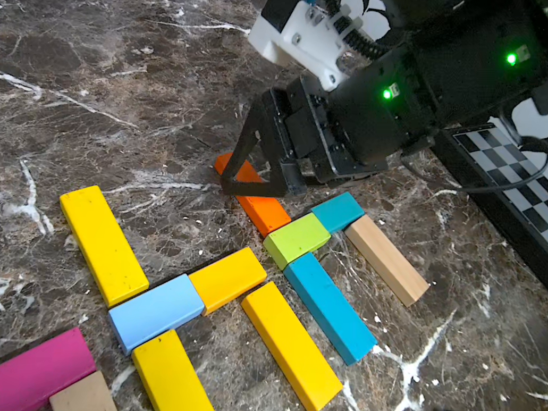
Operator: how long the yellow bar seen at (120,279) in real life
Robot: End to end, the yellow bar seen at (120,279) spans about 0.092 m.
Operator: From the camera, how far is the yellow bar seen at (120,279)?
Robot: The distance from the camera to the yellow bar seen at (120,279) is 0.252 m.
